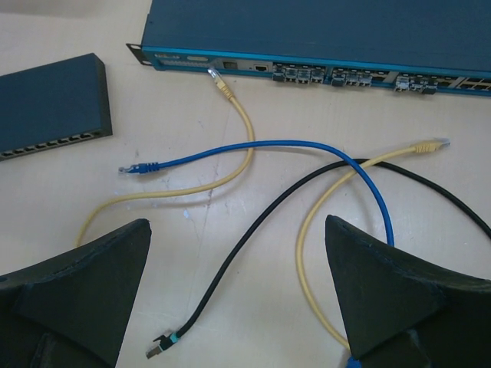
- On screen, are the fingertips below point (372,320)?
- no
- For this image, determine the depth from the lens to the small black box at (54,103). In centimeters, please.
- 35.7cm
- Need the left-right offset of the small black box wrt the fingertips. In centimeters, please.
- left by 22.3cm
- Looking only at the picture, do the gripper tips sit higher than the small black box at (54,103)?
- no
